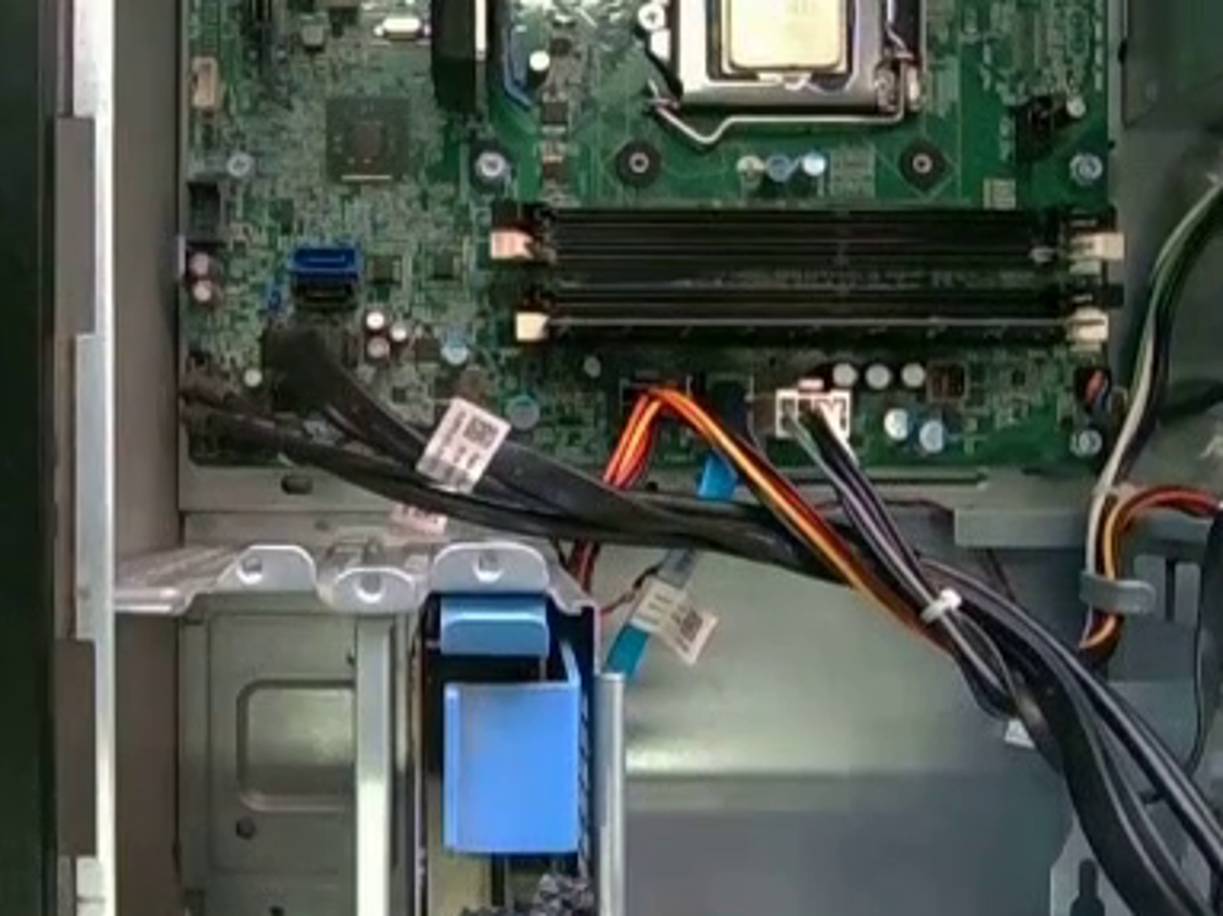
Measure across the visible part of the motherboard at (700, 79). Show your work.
True size ≈ 24.3 cm
Edge pixels: (186, 79), (1106, 79)
Apparent size = 1106 − 186 = 920 px
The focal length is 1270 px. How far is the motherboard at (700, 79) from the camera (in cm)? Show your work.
Depth = focal length × true size ÷ apparent size = 1270 × 24.3 ÷ 920 = 33.5 cm
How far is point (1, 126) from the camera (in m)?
0.18
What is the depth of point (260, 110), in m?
0.33
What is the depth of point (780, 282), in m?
0.33
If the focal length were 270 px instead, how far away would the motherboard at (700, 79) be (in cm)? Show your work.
Depth = focal length × true size ÷ apparent size = 270 × 24.3 ÷ 920 = 7.1 cm
